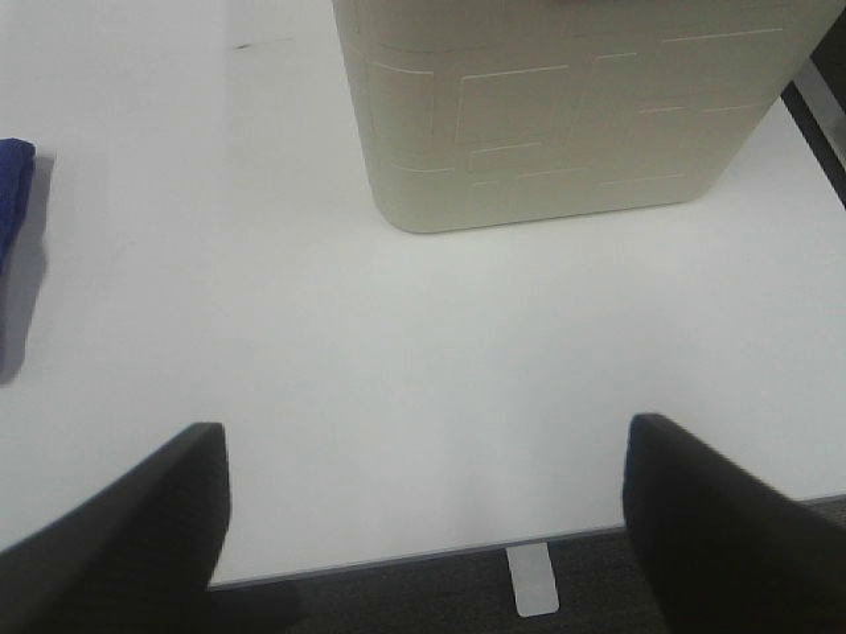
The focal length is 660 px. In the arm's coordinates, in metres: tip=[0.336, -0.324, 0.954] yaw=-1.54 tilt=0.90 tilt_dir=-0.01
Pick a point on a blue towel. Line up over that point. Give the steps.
Blue towel: pixel (16, 152)
Going straight down, the gripper lands at: (382, 602)
Offset right in the image ≈ -0.220 m
Offset up in the image ≈ 0.236 m
Image right, in the arm's axes = (cos(yaw), sin(yaw)) = (cos(-1.54), sin(-1.54)) = (0.031, -1.000)
Image up, in the arm's axes = (-sin(yaw), cos(yaw)) = (1.000, 0.031)
Move = offset right × image right + offset up × image up = -0.220 × (0.031, -1.000) + 0.236 × (1.000, 0.031) = (0.229, 0.227) m
Goal = tip + move = (0.336, -0.324) + (0.229, 0.227) = (0.565, -0.097) m
Length of the move = √(0.229² + 0.227²) = 0.322 m
Already lined up (within 0.02 m)? 0.322 ≥ 0.02, so no
